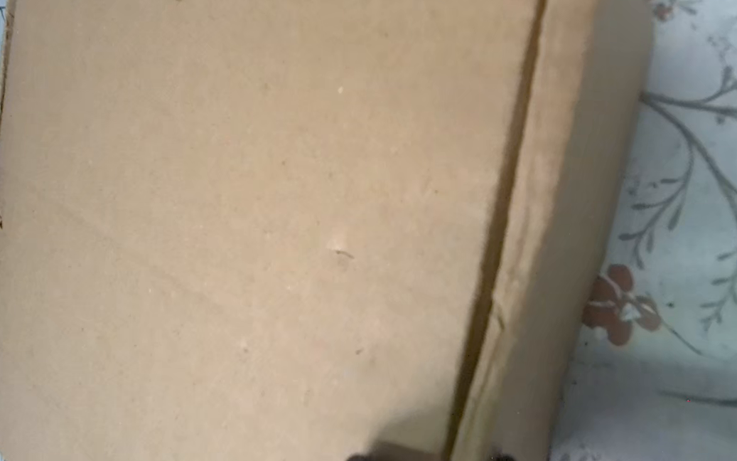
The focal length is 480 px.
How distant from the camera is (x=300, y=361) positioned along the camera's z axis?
112mm

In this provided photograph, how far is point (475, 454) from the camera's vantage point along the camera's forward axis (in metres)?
0.084

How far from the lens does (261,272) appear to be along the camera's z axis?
12.2cm

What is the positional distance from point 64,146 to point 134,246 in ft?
0.229

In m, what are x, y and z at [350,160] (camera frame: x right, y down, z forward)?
(-0.003, -0.014, 0.102)

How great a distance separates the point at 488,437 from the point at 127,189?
139 millimetres

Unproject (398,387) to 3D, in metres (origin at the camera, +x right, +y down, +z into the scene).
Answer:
(0.006, 0.028, 0.093)

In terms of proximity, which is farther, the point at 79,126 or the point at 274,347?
the point at 79,126

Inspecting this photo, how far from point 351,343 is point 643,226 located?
73mm

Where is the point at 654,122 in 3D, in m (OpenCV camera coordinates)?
(0.069, -0.024, 0.105)

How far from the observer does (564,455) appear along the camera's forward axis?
121mm

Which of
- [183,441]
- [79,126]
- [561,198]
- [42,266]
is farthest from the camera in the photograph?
[42,266]

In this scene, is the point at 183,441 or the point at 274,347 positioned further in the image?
the point at 183,441

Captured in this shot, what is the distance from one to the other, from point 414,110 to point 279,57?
44 millimetres

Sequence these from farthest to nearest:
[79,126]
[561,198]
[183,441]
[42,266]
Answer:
[42,266] > [79,126] > [183,441] > [561,198]

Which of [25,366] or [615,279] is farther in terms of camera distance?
[25,366]

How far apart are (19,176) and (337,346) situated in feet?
0.682

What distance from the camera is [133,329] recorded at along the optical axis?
16.6 cm

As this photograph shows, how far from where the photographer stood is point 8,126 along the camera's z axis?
252 millimetres

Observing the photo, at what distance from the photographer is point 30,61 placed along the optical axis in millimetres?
233

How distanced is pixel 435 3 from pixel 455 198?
0.114 ft

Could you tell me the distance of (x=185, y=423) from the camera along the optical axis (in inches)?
5.68

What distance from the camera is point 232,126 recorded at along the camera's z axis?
13.0 cm
